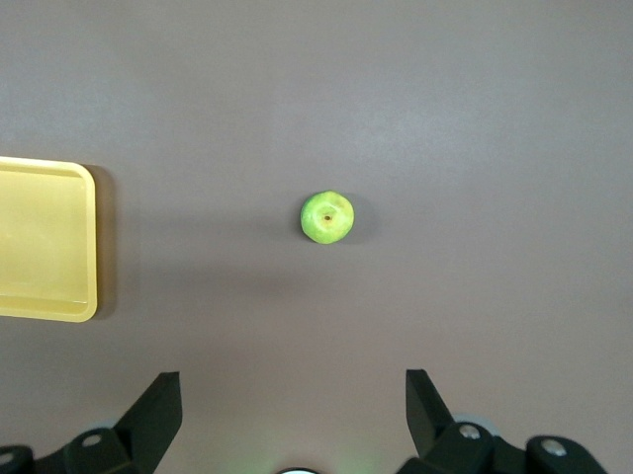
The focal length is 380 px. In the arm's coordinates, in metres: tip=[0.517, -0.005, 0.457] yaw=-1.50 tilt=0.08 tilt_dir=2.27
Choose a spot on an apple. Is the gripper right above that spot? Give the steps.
Apple: pixel (326, 211)
Where the gripper would land: (326, 235)
Offset right in the image ≈ 0.000 m
Offset up in the image ≈ 0.034 m
Image right, in the arm's axes = (cos(yaw), sin(yaw)) = (cos(-1.50), sin(-1.50)) = (0.071, -0.997)
Image up, in the arm's axes = (-sin(yaw), cos(yaw)) = (0.997, 0.071)
Move = offset right · image right + offset up · image up = 0.000 · (0.071, -0.997) + 0.034 · (0.997, 0.071) = (0.034, 0.002) m
New position = tip + move = (0.517, -0.005) + (0.034, 0.002) = (0.551, -0.003) m
Length of the move = √(0.034² + 0.002²) = 0.034 m
Lined up (within 0.02 m)? 0.034 ≥ 0.02, so no
